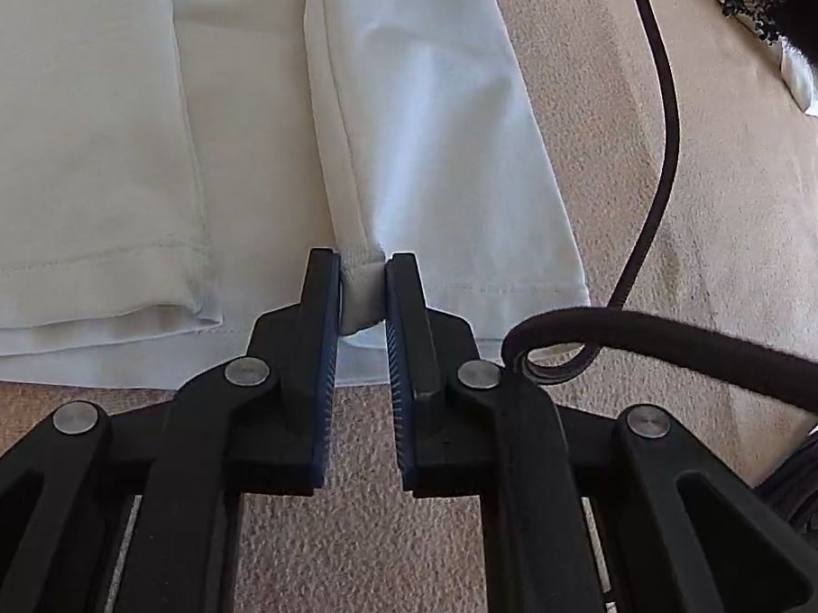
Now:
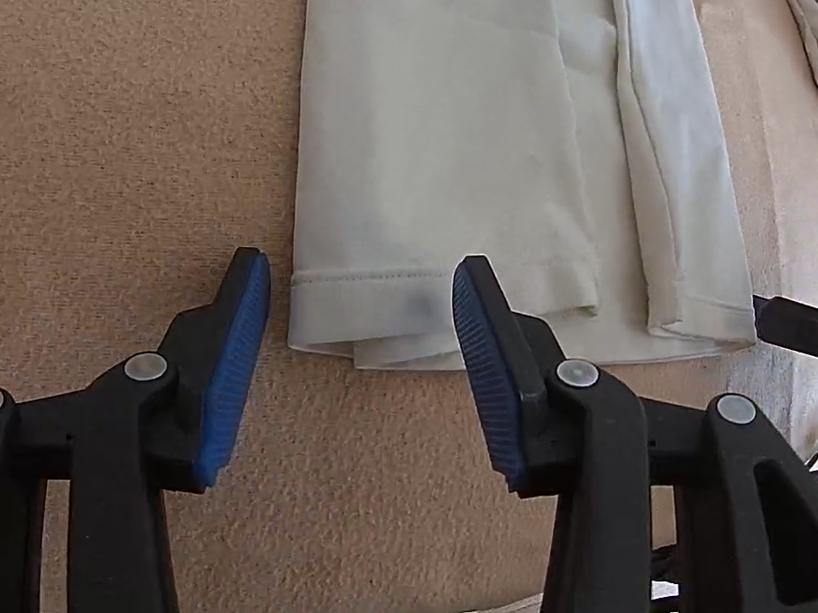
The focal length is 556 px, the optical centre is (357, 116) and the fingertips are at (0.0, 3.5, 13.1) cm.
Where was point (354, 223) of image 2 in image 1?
out of view
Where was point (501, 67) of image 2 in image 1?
[85, 40]
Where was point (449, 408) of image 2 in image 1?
[5, 426]
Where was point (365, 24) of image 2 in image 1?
out of view
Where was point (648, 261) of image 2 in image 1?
[338, 241]
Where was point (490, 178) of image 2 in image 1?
[46, 161]
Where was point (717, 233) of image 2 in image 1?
[494, 189]
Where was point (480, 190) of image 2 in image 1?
[26, 178]
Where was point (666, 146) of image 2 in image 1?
[370, 89]
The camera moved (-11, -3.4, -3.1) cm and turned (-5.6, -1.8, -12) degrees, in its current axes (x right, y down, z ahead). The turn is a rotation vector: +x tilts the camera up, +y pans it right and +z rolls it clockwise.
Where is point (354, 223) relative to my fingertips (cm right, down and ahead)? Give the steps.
Match in image 1: out of view, so can't triangulate
Depth by eye ~ 13.1 cm
Right of the camera = (x - centre x) * depth / focal length = (354 - 357) * 13.1 / 556 = -0.1 cm
Down from the camera = (y - centre y) * depth / focal length = (223 - 116) * 13.1 / 556 = 2.5 cm
From the fingertips = (right, down, depth) - fingertips = (-0.1, 2.5, 13.1) - (0.0, 3.5, 13.1) = (-0.1, -1.0, 0.0) cm
Would closing now pinch that exact spot? yes
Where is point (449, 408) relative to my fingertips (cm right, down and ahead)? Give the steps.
Match in image 1: (5, 426)
Lens distortion: too large to triangulate
Depth by eye ~ 12.9 cm
Right of the camera ~ 2.4 cm
Down from the camera ~ 7.6 cm
From the fingertips = (right, down, depth) - fingertips = (2.4, 7.6, 12.9) - (0.0, 3.5, 13.1) = (2.4, 4.1, -0.2) cm
Would closing now pinch that exact spot? no
